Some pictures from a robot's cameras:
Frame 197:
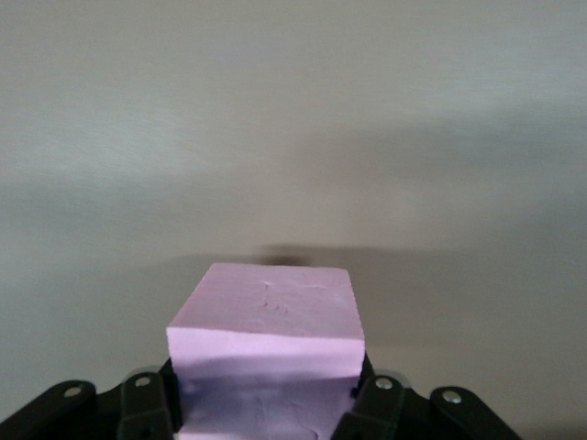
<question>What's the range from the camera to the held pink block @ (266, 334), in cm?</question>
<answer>12 cm</answer>
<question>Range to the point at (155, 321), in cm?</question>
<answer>22 cm</answer>
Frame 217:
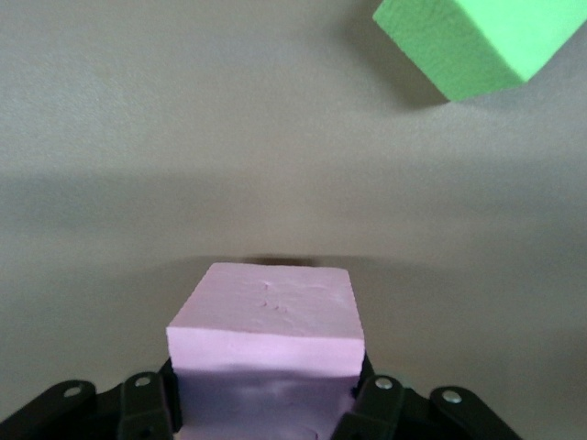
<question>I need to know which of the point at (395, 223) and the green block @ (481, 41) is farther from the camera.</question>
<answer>The point at (395, 223)</answer>
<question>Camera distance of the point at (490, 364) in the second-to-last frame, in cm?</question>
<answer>22 cm</answer>
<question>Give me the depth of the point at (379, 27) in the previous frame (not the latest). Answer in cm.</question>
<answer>18 cm</answer>
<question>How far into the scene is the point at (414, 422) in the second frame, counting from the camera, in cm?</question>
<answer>10 cm</answer>
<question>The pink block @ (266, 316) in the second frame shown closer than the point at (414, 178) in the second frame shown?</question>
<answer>Yes</answer>
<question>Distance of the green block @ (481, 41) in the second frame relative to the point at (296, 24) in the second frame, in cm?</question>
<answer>9 cm</answer>
